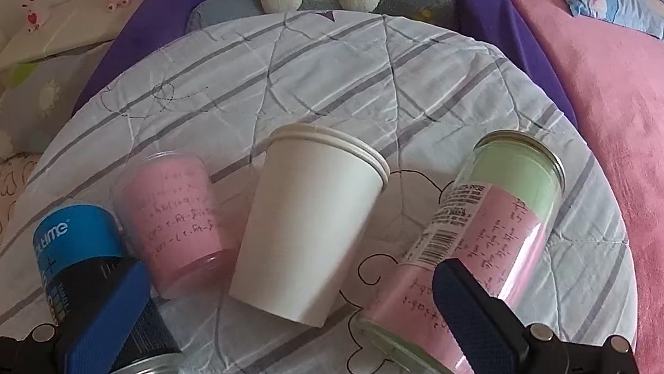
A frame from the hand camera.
Prompt: If the picture were gradually cropped from its right side, which of the pink cup near <163, 199> or the white paper cup near <321, 179> would survive longer?
Response: the pink cup

Prompt: In a horizontally flipped copy of this photo, is the white paper cup near <321, 179> to the left or right of the pink cup near <163, 199>?
Response: left

